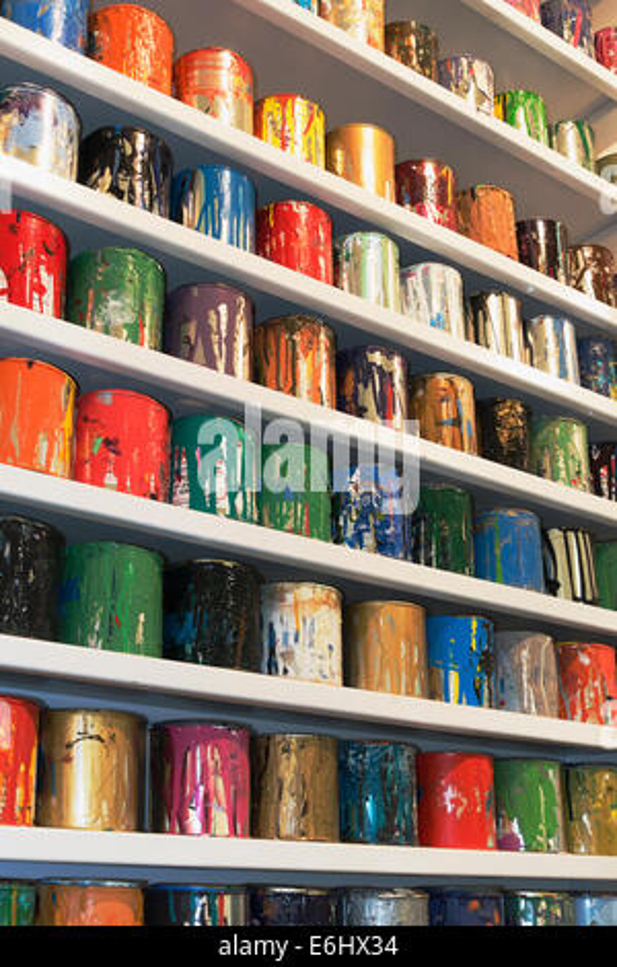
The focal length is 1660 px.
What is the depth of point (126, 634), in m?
1.77
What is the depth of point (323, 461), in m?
1.98
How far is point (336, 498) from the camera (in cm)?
201.9
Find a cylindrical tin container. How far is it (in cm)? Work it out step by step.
Position in the image: (91, 770)
Endpoints: (87, 708), (97, 828)
Apparent size = sqrt((97 - 87)^2 + (828 - 708)^2) = 120 px
Actual size: about 12.5 cm
Distance = focal length * actual size / apparent size = 1660 * 12.5 / 120 = 172.9 cm
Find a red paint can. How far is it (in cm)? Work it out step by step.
Position in the image: (124, 443)
Endpoints: (93, 391), (159, 500)
Apparent size = sqrt((159 - 93)^2 + (500 - 391)^2) = 127 px
Actual size: about 14.0 cm
Distance = focal length * actual size / apparent size = 1660 * 14.0 / 127 = 183.0 cm
